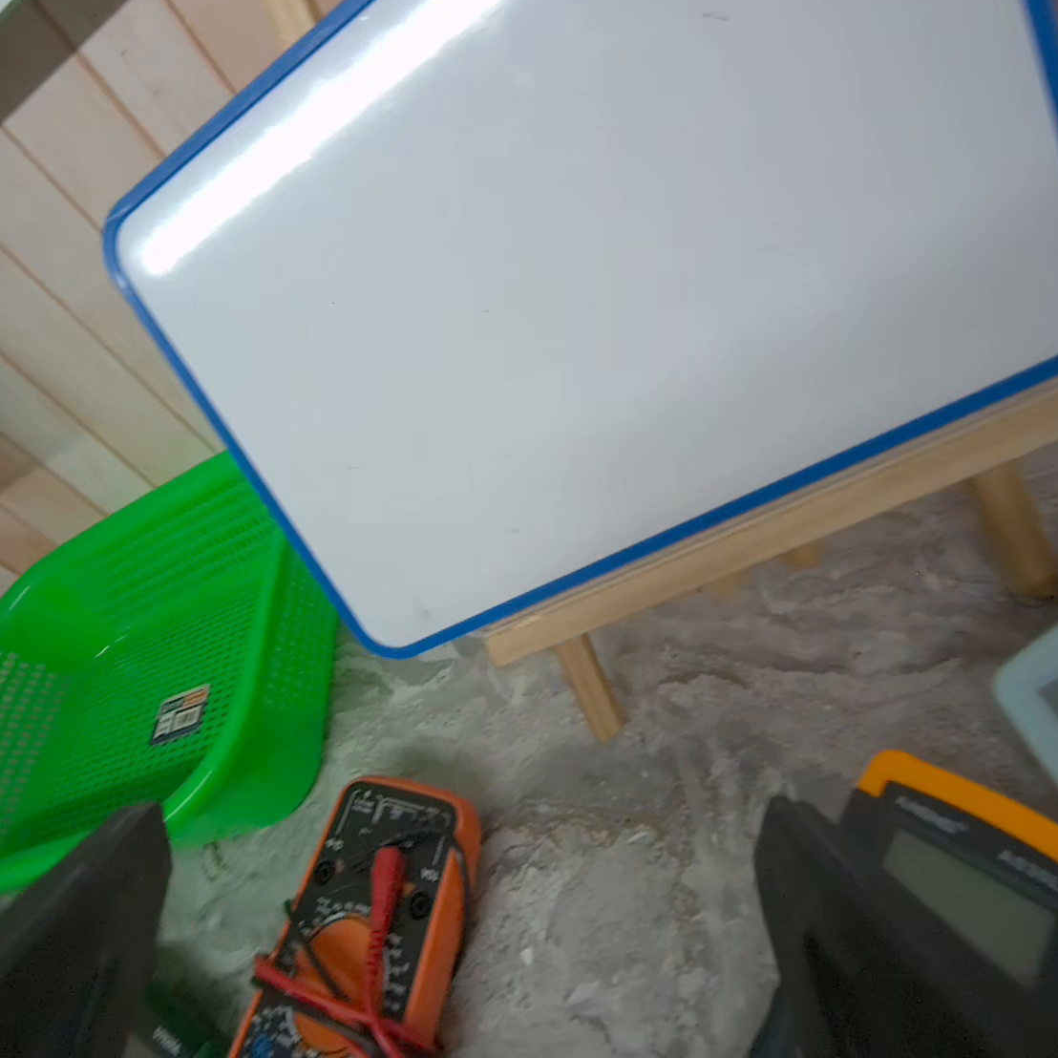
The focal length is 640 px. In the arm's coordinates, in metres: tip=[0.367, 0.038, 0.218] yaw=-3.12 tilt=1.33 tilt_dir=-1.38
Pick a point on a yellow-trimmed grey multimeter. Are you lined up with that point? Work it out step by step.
Yellow-trimmed grey multimeter: pixel (1035, 893)
Going straight down, the gripper lands at: (804, 1051)
Error right in the picture ~ 0.082 m
Error up in the picture ~ 0.026 m
Picture right, in the arm's axes = (cos(yaw), sin(yaw)) = (cos(-3.12), sin(-3.12)) = (-1.000, -0.022)
Picture up, in the arm's axes = (-sin(yaw), cos(yaw)) = (0.022, -1.000)
Move = error right * picture right + error up * picture up = 0.082 * (-1.000, -0.022) + 0.026 * (0.022, -1.000) = (-0.081, -0.028) m
Goal = tip + move = (0.367, 0.038) + (-0.081, -0.028) = (0.286, 0.010) m
Distance to move = sqrt((-0.081)**2 + (-0.028)**2) = 0.086 m
Lined up (within 0.02 m)? 0.086 >= 0.02, so no
